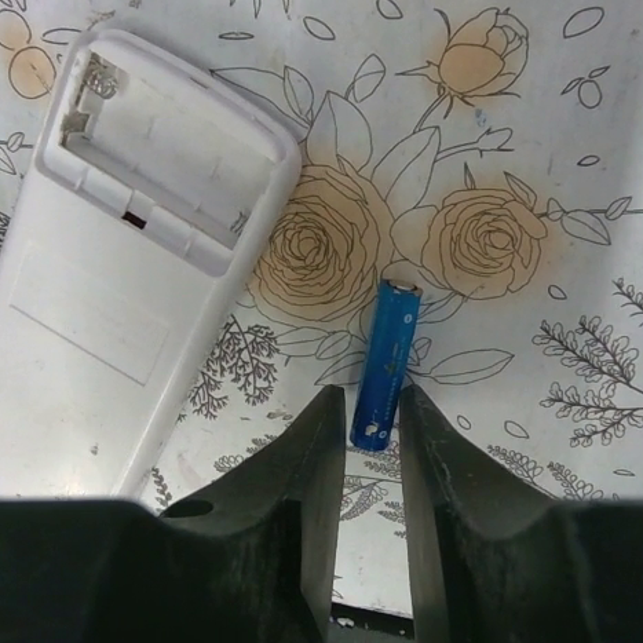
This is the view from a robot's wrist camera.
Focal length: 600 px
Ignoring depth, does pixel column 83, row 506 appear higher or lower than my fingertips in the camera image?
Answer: lower
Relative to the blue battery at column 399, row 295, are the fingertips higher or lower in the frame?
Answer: lower
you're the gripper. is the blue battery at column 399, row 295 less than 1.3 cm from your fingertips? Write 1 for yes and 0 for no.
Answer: 0
